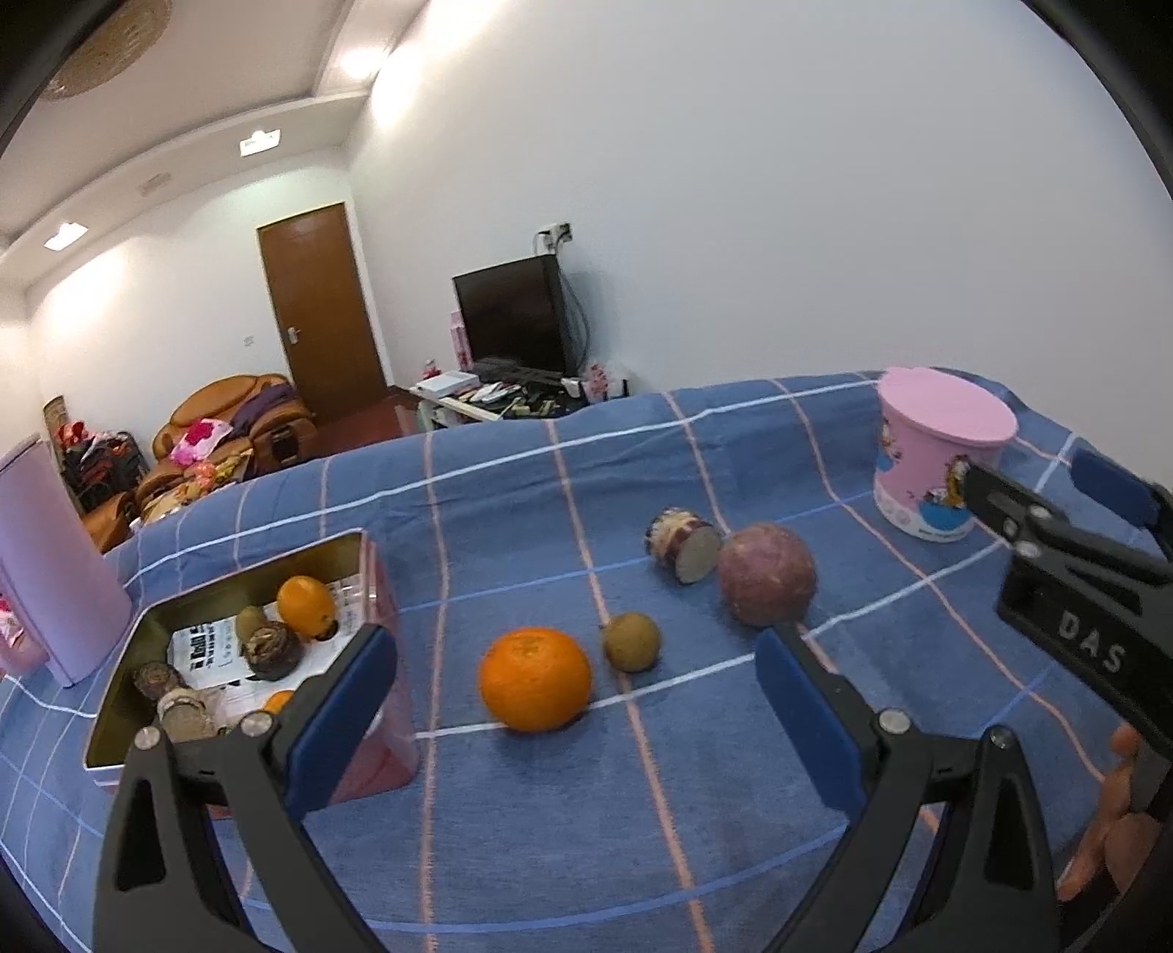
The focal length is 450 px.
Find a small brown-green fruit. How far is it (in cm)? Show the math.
Position in the image: (632, 642)
Edges: (601, 643), (662, 643)
Size in the image = 662 - 601 = 61 px
Physical size ≈ 2.6 cm
Distance = focal length * physical size / size in the image = 450 * 2.6 / 61 = 19.2 cm
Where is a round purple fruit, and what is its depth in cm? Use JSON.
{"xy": [767, 584], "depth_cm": 17.8}
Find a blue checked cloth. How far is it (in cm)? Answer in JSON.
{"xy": [556, 820], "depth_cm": 13.5}
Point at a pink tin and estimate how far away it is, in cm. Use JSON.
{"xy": [219, 630], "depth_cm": 23.4}
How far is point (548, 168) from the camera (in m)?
1.310
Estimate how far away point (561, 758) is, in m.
0.159
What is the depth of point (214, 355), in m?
2.839
